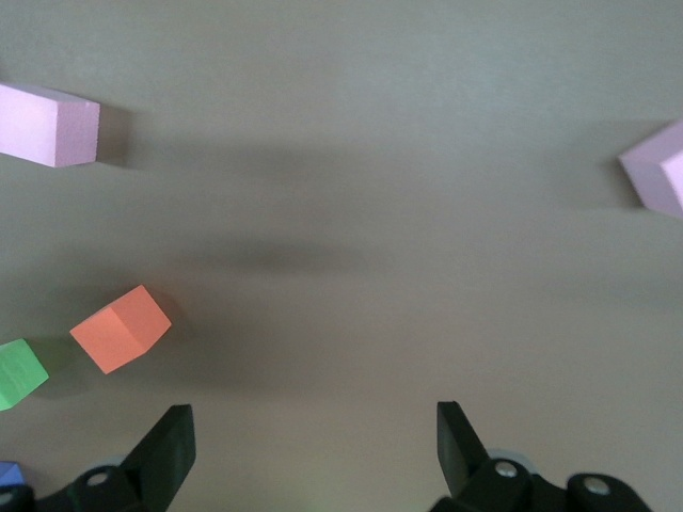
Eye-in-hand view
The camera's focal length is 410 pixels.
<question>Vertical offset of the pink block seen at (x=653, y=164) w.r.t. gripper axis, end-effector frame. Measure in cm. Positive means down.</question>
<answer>-11.6</answer>
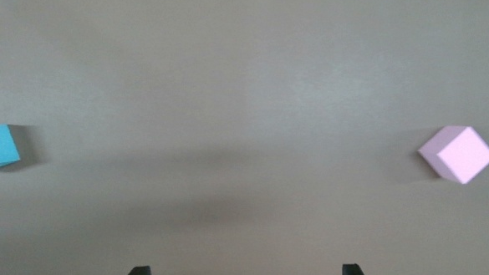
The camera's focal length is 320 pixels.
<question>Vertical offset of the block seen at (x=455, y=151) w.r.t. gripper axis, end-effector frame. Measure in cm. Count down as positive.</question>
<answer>-2.5</answer>
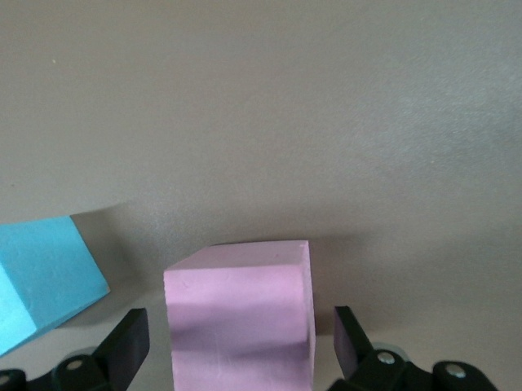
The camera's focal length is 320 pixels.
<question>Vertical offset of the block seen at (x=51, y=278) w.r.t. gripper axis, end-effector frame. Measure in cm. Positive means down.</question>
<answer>-1.0</answer>
